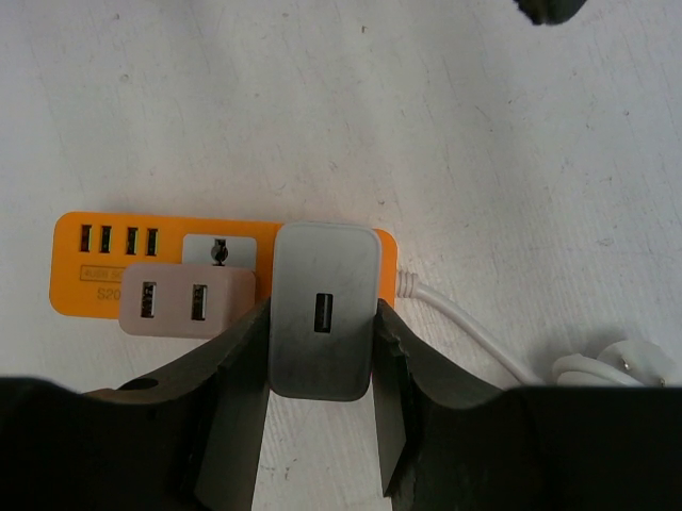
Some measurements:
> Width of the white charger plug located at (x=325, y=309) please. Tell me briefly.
That'd be about 0.030 m.
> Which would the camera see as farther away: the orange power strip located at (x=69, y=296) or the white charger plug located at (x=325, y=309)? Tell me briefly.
The orange power strip sits farther back.
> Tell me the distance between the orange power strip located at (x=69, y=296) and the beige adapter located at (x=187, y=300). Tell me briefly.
Looks like 0.085 m.
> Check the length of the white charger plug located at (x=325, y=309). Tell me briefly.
It's 0.052 m long.
